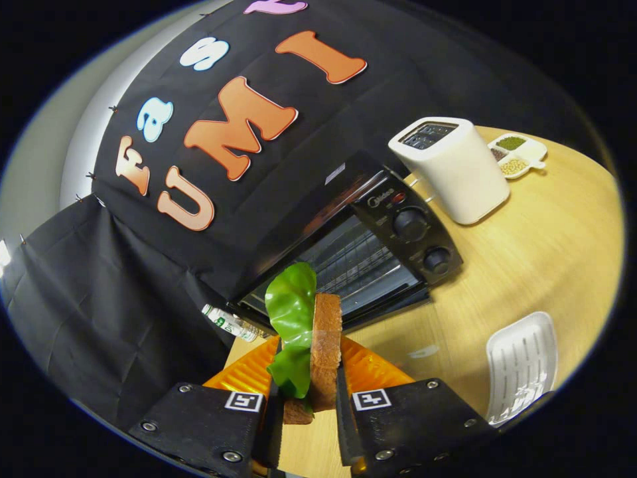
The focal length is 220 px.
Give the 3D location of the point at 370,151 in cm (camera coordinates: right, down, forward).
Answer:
(15.1, -28.9, 56.5)

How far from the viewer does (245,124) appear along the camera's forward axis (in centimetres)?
54.9

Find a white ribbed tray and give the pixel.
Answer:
(522, 365)

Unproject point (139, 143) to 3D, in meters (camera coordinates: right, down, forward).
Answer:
(-0.731, -0.472, 0.582)

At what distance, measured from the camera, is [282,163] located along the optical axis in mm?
618

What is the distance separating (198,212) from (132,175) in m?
0.432

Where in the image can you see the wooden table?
(539, 265)

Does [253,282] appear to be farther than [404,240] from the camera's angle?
Yes

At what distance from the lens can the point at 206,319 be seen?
868 millimetres

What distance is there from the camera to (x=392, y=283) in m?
0.312

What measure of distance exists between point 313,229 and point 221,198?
1.943 feet

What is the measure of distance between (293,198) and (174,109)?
60.1cm

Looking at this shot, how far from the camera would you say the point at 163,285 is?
0.806m

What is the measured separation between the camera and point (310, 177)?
63.5cm

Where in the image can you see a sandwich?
(318,345)

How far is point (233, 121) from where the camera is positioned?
1.783ft

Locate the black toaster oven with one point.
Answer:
(353, 245)

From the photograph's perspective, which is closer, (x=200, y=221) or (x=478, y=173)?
(x=478, y=173)

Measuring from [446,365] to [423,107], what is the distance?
26.97 inches

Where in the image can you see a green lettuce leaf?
[290, 313]

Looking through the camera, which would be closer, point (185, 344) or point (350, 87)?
point (350, 87)

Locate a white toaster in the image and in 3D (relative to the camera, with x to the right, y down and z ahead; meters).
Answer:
[452, 173], at (0.183, -0.103, 0.243)

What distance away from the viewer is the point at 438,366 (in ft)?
0.627
